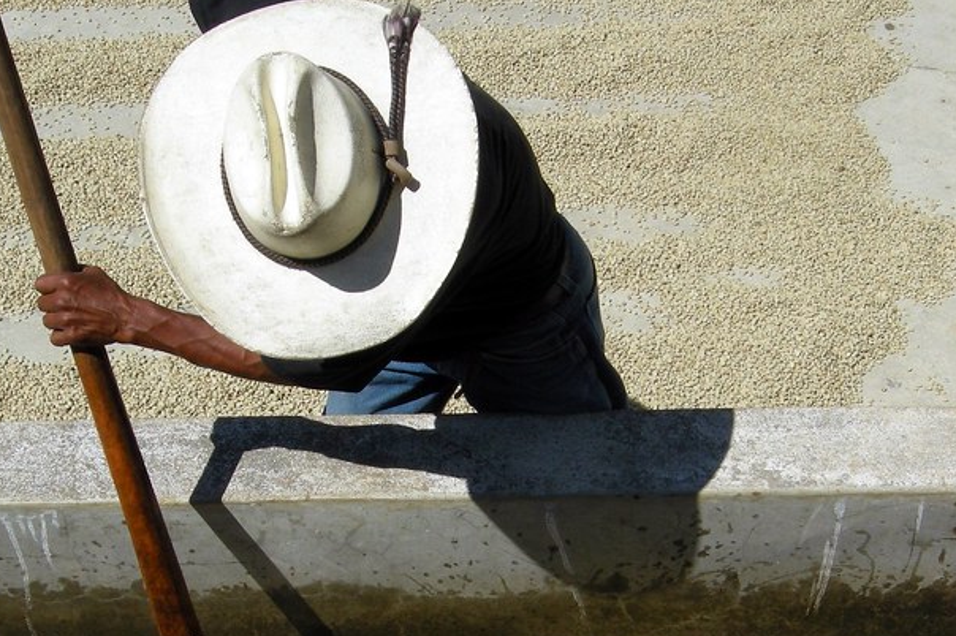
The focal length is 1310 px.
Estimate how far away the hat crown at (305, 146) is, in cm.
188.9
